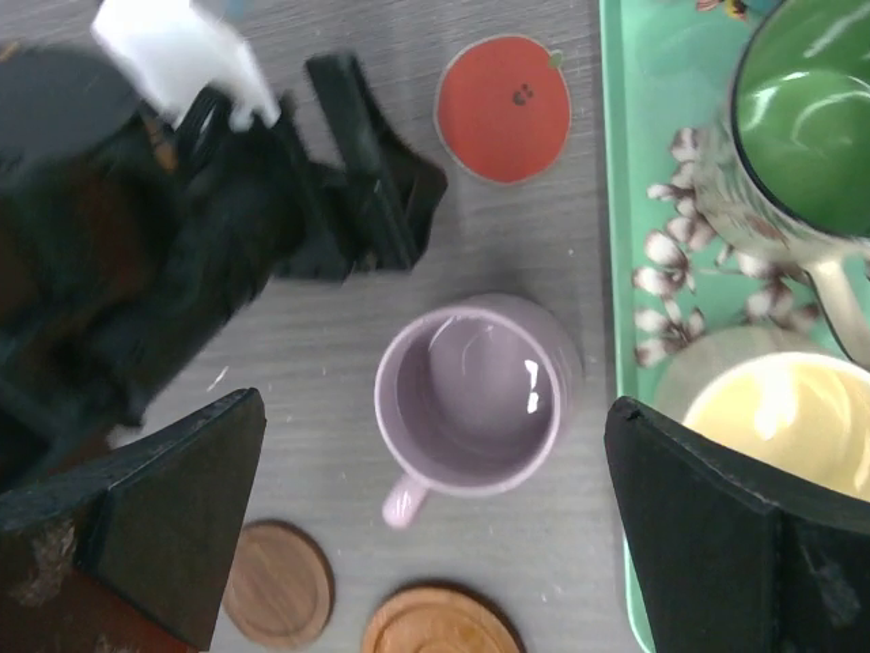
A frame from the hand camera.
**Question:** In gripper-forward terms, how far away is the red-orange coaster seen at (503, 95) from the tips in inches? Leave out the unit.
**Answer:** 9.8

**Question:** How far are the gripper fingertips from the wooden coaster seen at (431, 619) in inches? Leave out the unit.
**Answer:** 10.8

**Question:** Relative to the gripper, is the red-orange coaster seen at (503, 95) on the left? (yes/no)
**Answer:** no

